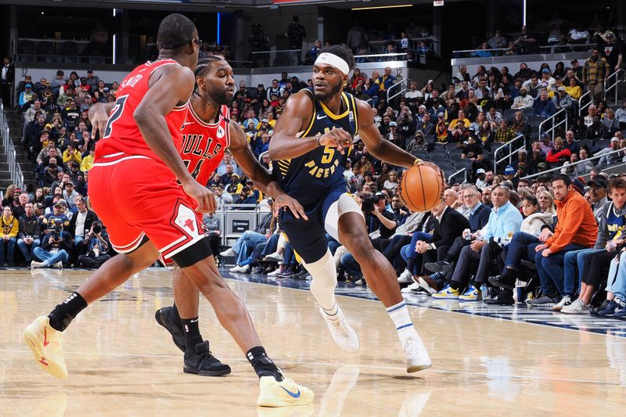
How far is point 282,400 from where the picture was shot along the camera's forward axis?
353cm

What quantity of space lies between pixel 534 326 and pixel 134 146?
4.09 meters

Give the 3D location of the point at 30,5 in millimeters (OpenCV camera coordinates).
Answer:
(-9001, -6491, 27172)

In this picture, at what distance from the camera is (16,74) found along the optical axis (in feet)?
83.4

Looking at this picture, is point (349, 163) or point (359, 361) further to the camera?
point (349, 163)

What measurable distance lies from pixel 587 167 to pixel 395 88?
9.68 metres

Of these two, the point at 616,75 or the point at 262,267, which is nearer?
the point at 262,267

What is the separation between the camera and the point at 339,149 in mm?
4555

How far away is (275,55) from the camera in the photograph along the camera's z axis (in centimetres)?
2650

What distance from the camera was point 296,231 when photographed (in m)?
5.17

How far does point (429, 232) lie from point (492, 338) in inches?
183

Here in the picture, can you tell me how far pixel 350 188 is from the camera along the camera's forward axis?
15617mm

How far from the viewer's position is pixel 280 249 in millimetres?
13227

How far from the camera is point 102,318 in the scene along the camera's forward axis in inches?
269

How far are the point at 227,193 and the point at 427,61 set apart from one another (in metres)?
11.1

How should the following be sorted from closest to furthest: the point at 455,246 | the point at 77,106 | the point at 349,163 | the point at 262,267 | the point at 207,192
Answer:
the point at 207,192, the point at 455,246, the point at 262,267, the point at 349,163, the point at 77,106

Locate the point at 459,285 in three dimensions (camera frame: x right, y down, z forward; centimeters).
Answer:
(166, 88, 966)

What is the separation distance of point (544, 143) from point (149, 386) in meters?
13.7

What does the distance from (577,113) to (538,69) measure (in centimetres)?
478

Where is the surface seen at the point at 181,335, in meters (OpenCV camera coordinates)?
(-0.73, 0.70, 4.73)

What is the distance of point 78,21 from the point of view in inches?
1206

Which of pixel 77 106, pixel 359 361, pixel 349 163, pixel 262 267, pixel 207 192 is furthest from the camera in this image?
pixel 77 106
